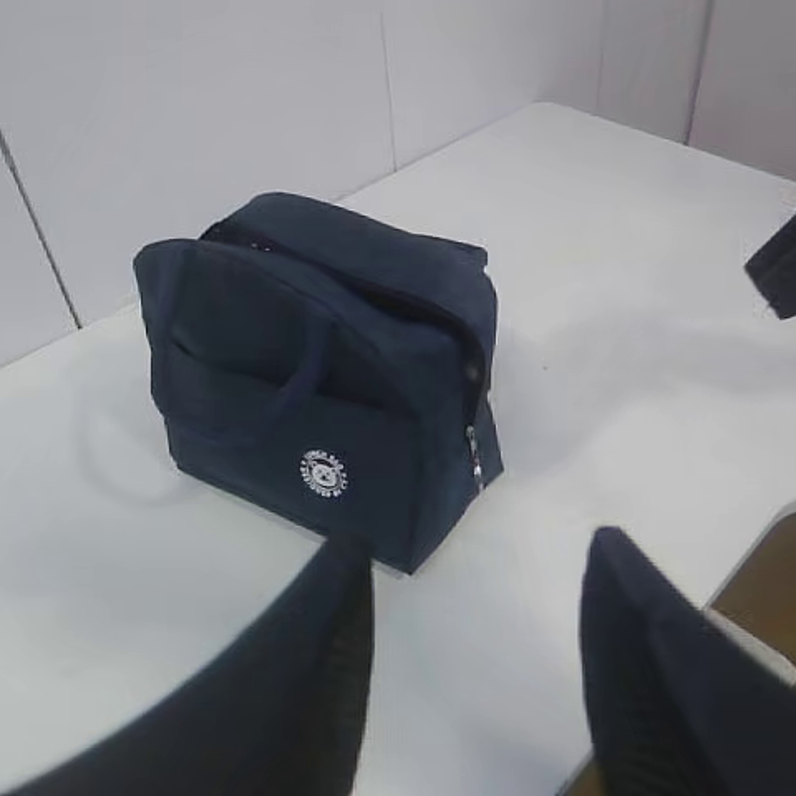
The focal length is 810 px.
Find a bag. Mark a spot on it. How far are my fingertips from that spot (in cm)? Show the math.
Where the fingertips would meet: pixel (479, 612), depth: about 12.0 cm
Bag: pixel (322, 335), depth: about 43.9 cm
Ahead = object depth - fingertip depth = 43.9 - 12.0 = 31.9 cm
Right of the fingertips: about -7.7 cm
Down from the fingertips: about -5.5 cm
Straight-line distance = sqrt(ahead^2 + right^2 + down^2) = sqrt(31.9^2 + (-7.7)^2 + (-5.5)^2) = 33.3 cm
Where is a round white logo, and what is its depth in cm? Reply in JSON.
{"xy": [322, 471], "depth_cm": 49.6}
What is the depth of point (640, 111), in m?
1.305
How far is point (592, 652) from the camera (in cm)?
11.1
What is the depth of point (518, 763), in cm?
45.0
